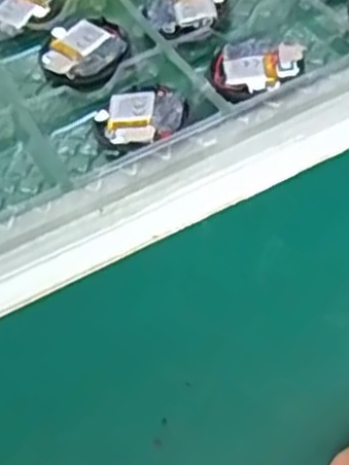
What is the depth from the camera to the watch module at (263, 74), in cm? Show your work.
Opposite edges: (210, 79), (305, 51)
Actual size across the line of sight ≈ 4.4 cm
Apparent size = √((305 − 210)² + (79 − 51)²) = 99 px
Focal length ≈ 710 px
Distance = focal length × actual size ÷ apparent size = 710 × 4.4 ÷ 99 = 31.6 cm
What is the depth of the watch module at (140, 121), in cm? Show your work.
Opposite edges: (93, 120), (187, 106)
Actual size across the line of sight ≈ 4.1 cm
Apparent size = √((187 − 93)² + (120 − 106)²) = 95 px
Distance = focal length × actual size ÷ apparent size = 710 × 4.1 ÷ 95 = 30.6 cm
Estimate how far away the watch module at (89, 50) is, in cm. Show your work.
Opposite edges: (39, 55), (127, 55)
Actual size across the line of sight ≈ 4.1 cm
Apparent size = 127 − 39 = 88 px
Distance = focal length × actual size ÷ apparent size = 710 × 4.1 ÷ 88 = 33.1 cm
